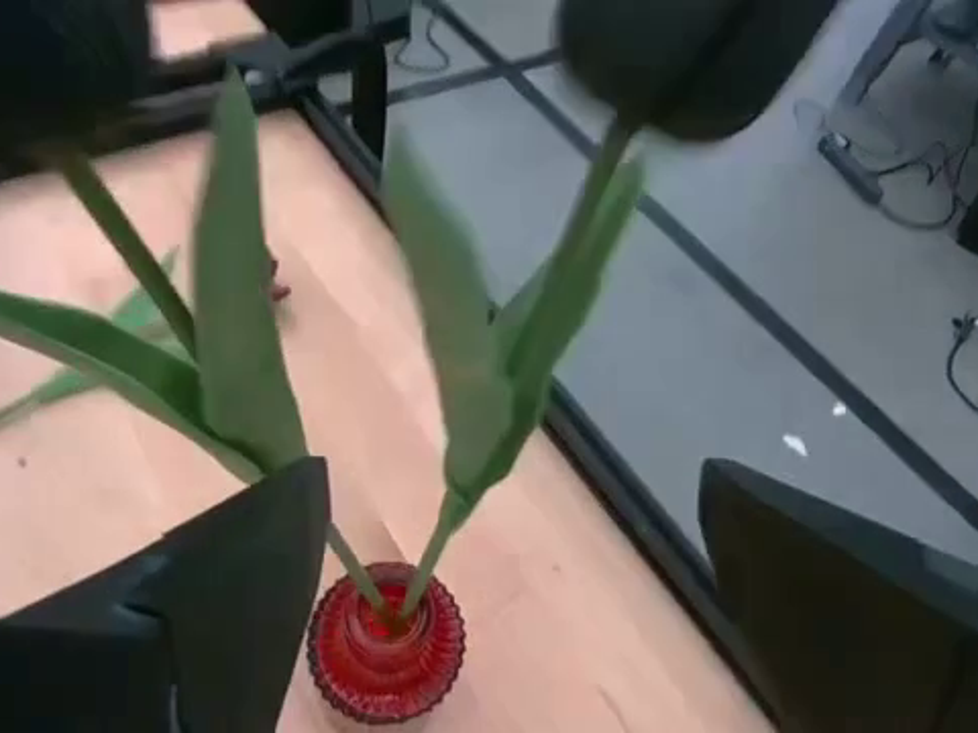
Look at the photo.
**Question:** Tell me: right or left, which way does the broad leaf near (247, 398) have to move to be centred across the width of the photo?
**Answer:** right

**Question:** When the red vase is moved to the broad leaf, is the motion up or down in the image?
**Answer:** up

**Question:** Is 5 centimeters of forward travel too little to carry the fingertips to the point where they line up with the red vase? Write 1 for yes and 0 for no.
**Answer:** 1

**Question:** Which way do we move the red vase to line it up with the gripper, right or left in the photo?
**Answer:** right

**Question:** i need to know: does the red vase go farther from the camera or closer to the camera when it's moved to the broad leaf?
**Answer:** closer

